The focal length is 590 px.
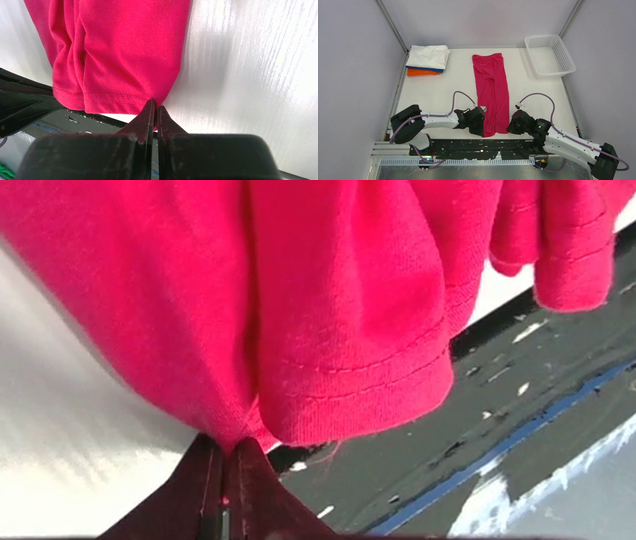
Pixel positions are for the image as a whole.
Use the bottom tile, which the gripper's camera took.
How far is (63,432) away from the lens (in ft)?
0.40

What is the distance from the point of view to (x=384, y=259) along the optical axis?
0.11 m

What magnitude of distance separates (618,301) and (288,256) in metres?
0.16

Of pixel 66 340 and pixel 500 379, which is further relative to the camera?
pixel 500 379

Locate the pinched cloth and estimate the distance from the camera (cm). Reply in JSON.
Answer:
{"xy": [309, 249], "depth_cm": 10.8}

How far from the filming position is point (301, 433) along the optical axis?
0.391ft

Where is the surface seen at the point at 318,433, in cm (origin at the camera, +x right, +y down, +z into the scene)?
(0.0, 1.5, 12.0)

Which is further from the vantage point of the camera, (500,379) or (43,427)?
(500,379)

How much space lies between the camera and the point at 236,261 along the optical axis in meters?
0.11

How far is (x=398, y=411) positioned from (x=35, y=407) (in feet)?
0.24

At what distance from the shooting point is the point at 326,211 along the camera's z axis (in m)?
0.10

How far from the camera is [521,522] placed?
294 millimetres

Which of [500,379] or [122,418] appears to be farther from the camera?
[500,379]

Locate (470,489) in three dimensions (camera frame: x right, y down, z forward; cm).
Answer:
(5.9, 5.1, 24.2)

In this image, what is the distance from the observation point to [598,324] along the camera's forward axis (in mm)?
228

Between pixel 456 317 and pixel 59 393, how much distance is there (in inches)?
3.44

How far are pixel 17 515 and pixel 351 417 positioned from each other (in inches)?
3.09

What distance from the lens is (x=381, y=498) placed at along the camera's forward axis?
0.21 m
